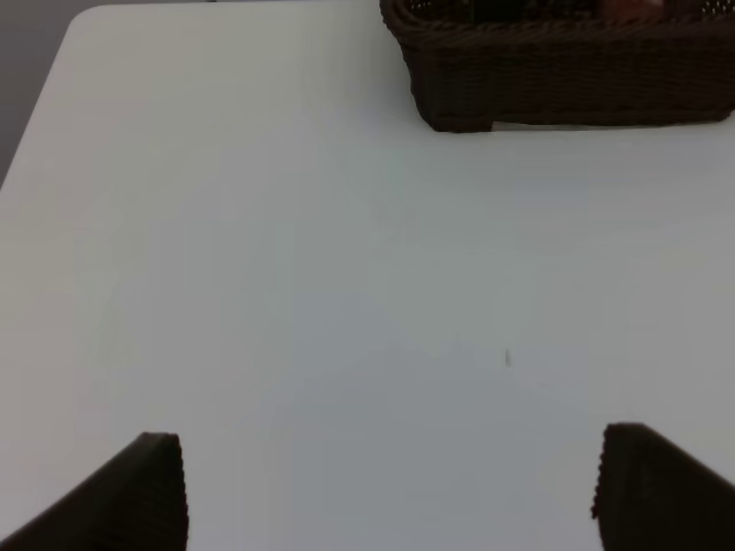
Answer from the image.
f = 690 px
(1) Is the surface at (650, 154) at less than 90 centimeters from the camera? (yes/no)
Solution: yes
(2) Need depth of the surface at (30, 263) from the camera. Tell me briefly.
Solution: The surface at (30, 263) sits about 45.6 centimeters away.
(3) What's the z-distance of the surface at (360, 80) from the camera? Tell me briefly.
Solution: The depth is 56.2 centimeters.
